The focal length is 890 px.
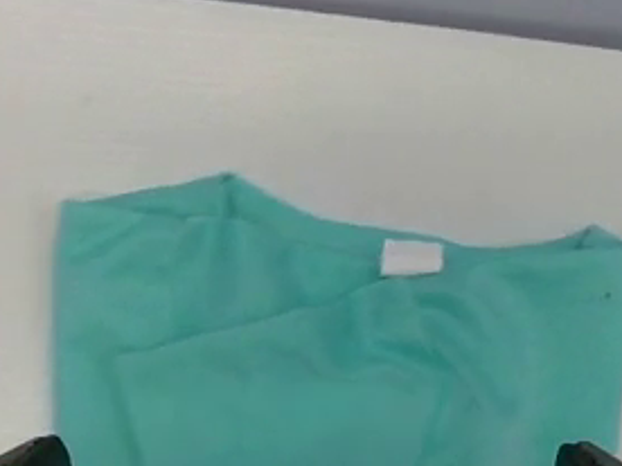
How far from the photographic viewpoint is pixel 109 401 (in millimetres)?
348

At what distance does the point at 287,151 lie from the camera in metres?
0.387

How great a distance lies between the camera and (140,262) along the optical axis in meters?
0.365

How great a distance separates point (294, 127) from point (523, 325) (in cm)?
13.0

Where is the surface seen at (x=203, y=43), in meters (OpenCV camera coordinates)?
(-0.045, -0.080, 0.396)

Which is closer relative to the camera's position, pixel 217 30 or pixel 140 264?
pixel 140 264

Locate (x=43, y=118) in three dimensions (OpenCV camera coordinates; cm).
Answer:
(-10.9, -4.6, 37.8)

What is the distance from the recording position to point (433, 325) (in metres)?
0.371

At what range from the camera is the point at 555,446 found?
365 millimetres

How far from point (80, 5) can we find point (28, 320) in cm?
13.6

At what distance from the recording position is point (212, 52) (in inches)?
15.55

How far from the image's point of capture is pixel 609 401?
37.3cm

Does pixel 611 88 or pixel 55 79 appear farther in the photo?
pixel 611 88

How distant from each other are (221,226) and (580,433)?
0.575 feet

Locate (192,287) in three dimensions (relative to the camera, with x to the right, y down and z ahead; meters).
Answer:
(-0.048, 0.023, 0.365)

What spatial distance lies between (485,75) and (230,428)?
19.4 cm

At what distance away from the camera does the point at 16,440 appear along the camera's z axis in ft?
1.115

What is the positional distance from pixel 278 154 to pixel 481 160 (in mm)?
90

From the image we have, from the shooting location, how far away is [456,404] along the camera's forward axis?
0.364 m

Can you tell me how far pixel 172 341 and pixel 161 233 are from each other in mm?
45
